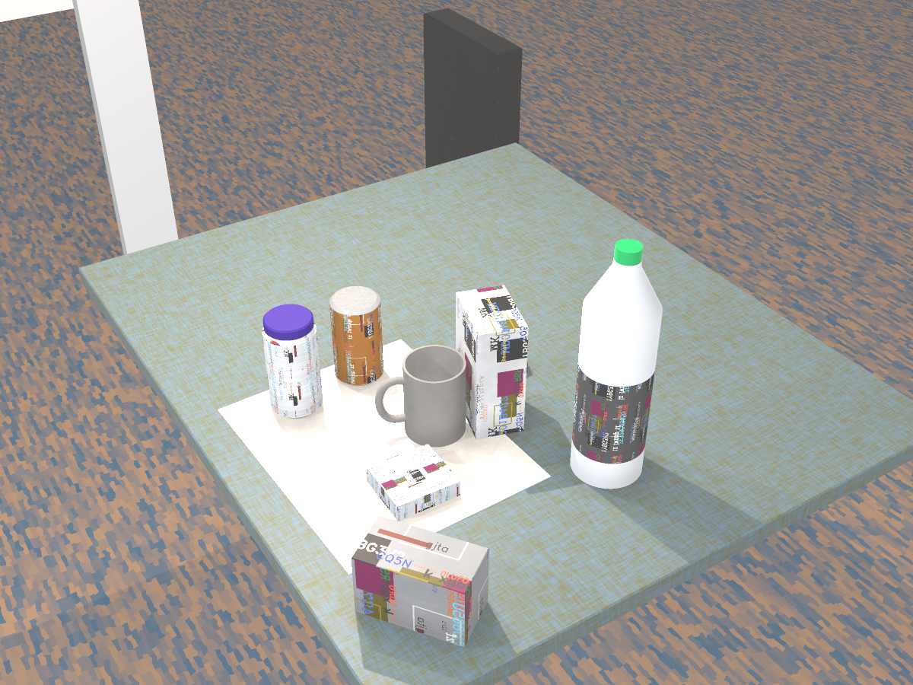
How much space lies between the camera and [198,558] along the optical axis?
2.48 meters

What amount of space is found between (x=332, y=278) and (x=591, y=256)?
0.41m

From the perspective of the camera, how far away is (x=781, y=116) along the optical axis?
171.60 inches

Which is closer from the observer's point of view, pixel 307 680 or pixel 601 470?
pixel 601 470

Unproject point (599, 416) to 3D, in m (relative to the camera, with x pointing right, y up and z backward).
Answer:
(0.164, -0.085, -1.277)

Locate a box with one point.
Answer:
[421,580]

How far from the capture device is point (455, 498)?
4.339 ft

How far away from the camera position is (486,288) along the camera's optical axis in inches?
54.85

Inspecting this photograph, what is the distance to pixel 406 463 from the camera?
133.6 centimetres

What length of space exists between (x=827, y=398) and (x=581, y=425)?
38.5 cm

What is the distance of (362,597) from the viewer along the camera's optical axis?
116.5 cm

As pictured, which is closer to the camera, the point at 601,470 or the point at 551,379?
the point at 601,470

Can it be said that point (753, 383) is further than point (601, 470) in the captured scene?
Yes

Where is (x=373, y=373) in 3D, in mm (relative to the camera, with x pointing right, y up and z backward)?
(-111, -41, -1488)

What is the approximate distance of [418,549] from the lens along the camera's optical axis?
1.15 meters

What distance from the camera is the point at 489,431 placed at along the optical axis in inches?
55.36

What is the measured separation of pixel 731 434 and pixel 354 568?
543 mm

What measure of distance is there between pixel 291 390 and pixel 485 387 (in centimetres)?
24.7
